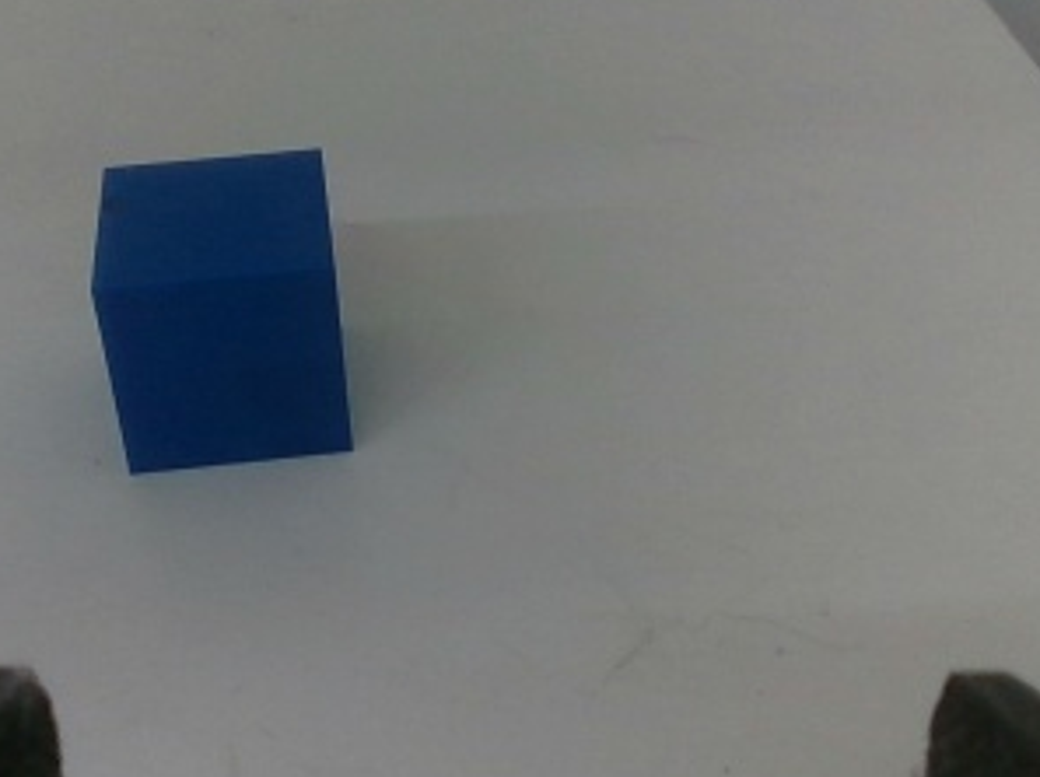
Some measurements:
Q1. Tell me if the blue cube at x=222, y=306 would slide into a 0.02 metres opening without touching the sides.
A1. No.

